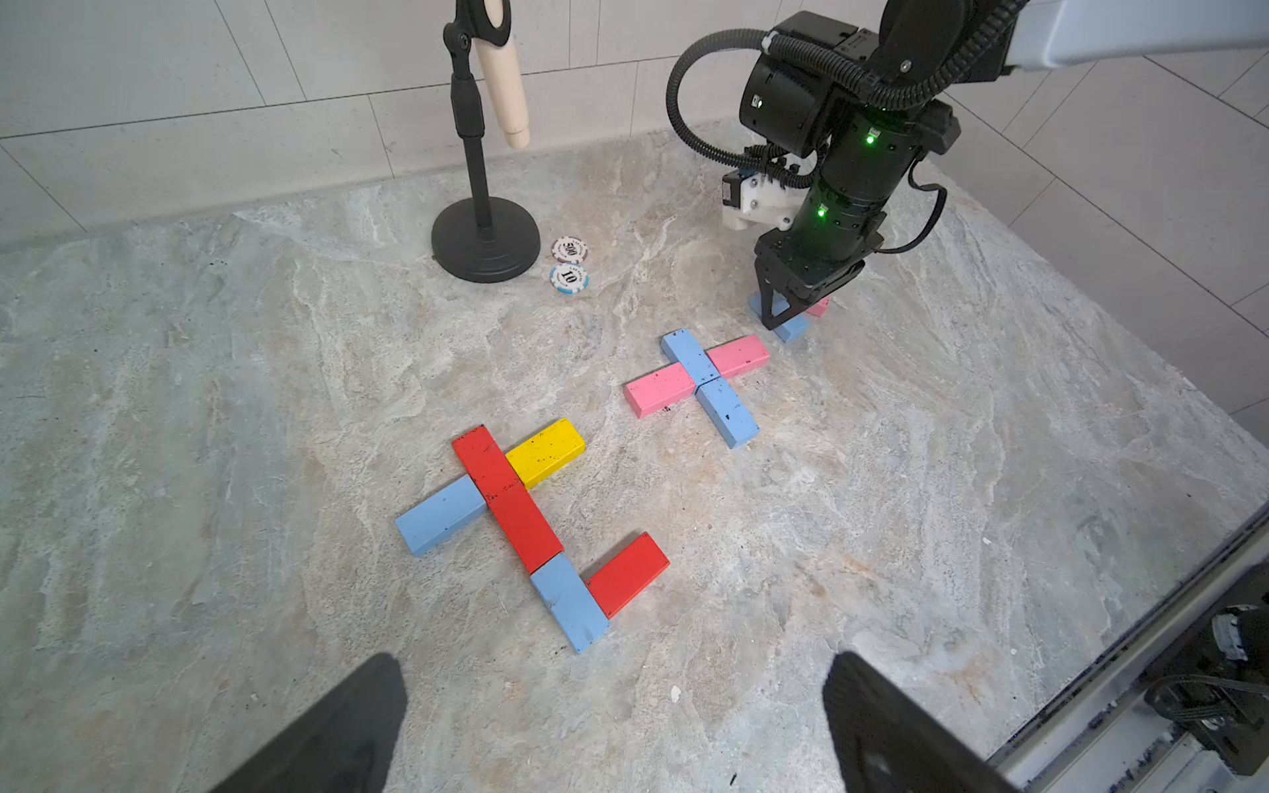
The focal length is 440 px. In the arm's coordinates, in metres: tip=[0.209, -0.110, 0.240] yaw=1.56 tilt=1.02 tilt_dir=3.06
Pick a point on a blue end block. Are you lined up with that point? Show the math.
Blue end block: at (579, 615)
Going straight down, the gripper lands at: (575, 693)
Error right in the picture ≈ 0.001 m
Error up in the picture ≈ 0.043 m
Picture right, in the arm's axes = (cos(yaw), sin(yaw)) = (cos(1.56), sin(1.56)) = (0.011, 1.000)
Picture up, in the arm's axes = (-sin(yaw), cos(yaw)) = (-1.000, 0.011)
Move = error right · picture right + error up · picture up = 0.001 · (0.011, 1.000) + 0.043 · (-1.000, 0.011) = (-0.043, 0.001) m
Target = tip + move = (0.209, -0.110) + (-0.043, 0.001) = (0.166, -0.109) m
Distance to move = √((-0.043)² + 0.001²) = 0.043 m
Lined up (within 0.02 m)? 0.043 ≥ 0.02, so no
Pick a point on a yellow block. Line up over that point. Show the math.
Yellow block: at (557, 444)
Going straight down, the gripper lands at: (575, 693)
Error right in the picture ≈ -0.023 m
Error up in the picture ≈ 0.166 m
Picture right, in the arm's axes = (cos(yaw), sin(yaw)) = (cos(1.56), sin(1.56)) = (0.011, 1.000)
Picture up, in the arm's axes = (-sin(yaw), cos(yaw)) = (-1.000, 0.011)
Move = error right · picture right + error up · picture up = -0.023 · (0.011, 1.000) + 0.166 · (-1.000, 0.011) = (-0.166, -0.021) m
Target = tip + move = (0.209, -0.110) + (-0.166, -0.021) = (0.043, -0.131) m
Distance to move = √((-0.166)² + (-0.021)²) = 0.167 m
Already lined up (within 0.02 m)? 0.167 ≥ 0.02, so no
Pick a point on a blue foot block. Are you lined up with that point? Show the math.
Blue foot block: at (729, 414)
Going straight down, the gripper lands at: (575, 693)
Error right in the picture ≈ 0.130 m
Error up in the picture ≈ 0.203 m
Picture right, in the arm's axes = (cos(yaw), sin(yaw)) = (cos(1.56), sin(1.56)) = (0.011, 1.000)
Picture up, in the arm's axes = (-sin(yaw), cos(yaw)) = (-1.000, 0.011)
Move = error right · picture right + error up · picture up = 0.130 · (0.011, 1.000) + 0.203 · (-1.000, 0.011) = (-0.202, 0.132) m
Target = tip + move = (0.209, -0.110) + (-0.202, 0.132) = (0.007, 0.022) m
Distance to move = √((-0.202)² + 0.132²) = 0.241 m
Lined up (within 0.02 m)? 0.241 ≥ 0.02, so no
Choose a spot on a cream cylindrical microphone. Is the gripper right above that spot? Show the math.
Cream cylindrical microphone: at (499, 64)
Going straight down, the gripper lands at: (575, 693)
Error right in the picture ≈ -0.088 m
Error up in the picture ≈ 0.423 m
Picture right, in the arm's axes = (cos(yaw), sin(yaw)) = (cos(1.56), sin(1.56)) = (0.011, 1.000)
Picture up, in the arm's axes = (-sin(yaw), cos(yaw)) = (-1.000, 0.011)
Move = error right · picture right + error up · picture up = -0.088 · (0.011, 1.000) + 0.423 · (-1.000, 0.011) = (-0.424, -0.083) m
Target = tip + move = (0.209, -0.110) + (-0.424, -0.083) = (-0.215, -0.193) m
Distance to move = √((-0.424)² + (-0.083)²) = 0.432 m
Lined up (within 0.02 m)? 0.432 ≥ 0.02, so no
